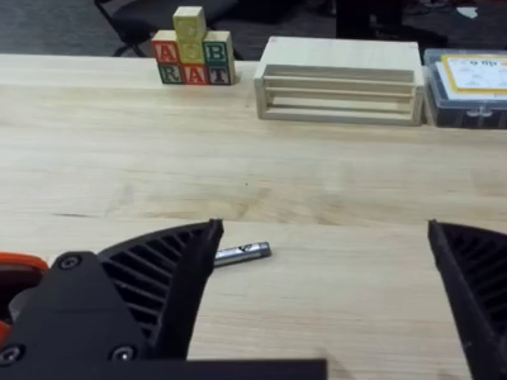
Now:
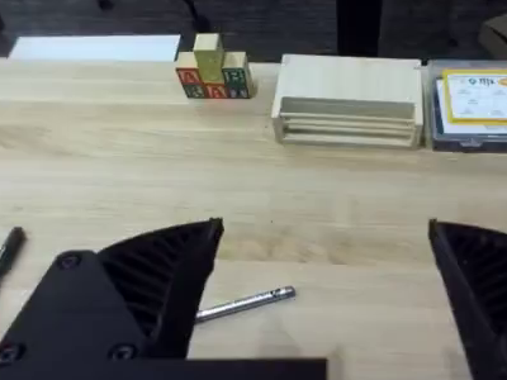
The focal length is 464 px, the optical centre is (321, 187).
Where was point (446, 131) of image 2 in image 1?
[451, 97]
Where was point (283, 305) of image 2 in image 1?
[255, 265]
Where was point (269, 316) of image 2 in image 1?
[237, 275]
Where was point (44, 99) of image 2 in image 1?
[3, 82]
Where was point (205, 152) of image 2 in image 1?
[175, 125]
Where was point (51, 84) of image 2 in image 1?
[14, 71]
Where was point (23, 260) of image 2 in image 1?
out of view
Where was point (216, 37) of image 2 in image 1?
[199, 9]
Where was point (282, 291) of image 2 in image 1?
[253, 247]
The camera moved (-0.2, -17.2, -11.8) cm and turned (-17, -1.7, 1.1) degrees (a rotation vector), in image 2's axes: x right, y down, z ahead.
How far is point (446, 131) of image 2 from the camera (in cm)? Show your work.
In image 1: (451, 97)
Lens distortion: small
Corrected for the turn = (451, 97) rotated by (17, 1.7, -1.1) degrees = (478, -64)
Shift in y = -64 − 131 = -195 px
Pixels from centre = -64 − 187 = -251 px
Depth = (focal length × move down − pixels from centre × move ahead) ÷ shift = (464 × (-17.2) − (-251) × (-11.8)) ÷ (-195) = (-7980.8 − 2961.8) ÷ (-195) = -10942.6 ÷ (-195) = 56.1 cm
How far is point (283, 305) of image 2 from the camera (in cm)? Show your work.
In image 1: (255, 265)
Lens distortion: small
Corrected for the turn = (255, 265) rotated by (17, 1.7, -1.1) degrees = (270, 127)
Shift in y = 127 − 305 = -178 px
Pixels from centre = 127 − 187 = -60 px
Depth = (focal length × move down − pixels from centre × move ahead) ÷ shift = (464 × (-17.2) − (-60) × (-11.8)) ÷ (-178) = (-7980.8 − 708) ÷ (-178) = -8688.8 ÷ (-178) = 48.8 cm
